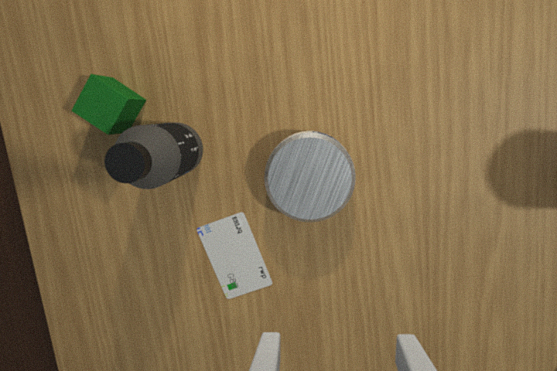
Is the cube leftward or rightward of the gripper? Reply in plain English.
Going by the photo, left.
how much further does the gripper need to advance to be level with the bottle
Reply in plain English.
Still 192 millimetres.
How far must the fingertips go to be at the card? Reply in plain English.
I'd put it at 307 millimetres.
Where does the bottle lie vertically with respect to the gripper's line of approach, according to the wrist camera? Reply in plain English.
29 millimetres up.
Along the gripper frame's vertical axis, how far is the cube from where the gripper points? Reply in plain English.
You need 66 millimetres up.
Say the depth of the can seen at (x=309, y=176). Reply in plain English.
Approximately 353 millimetres.
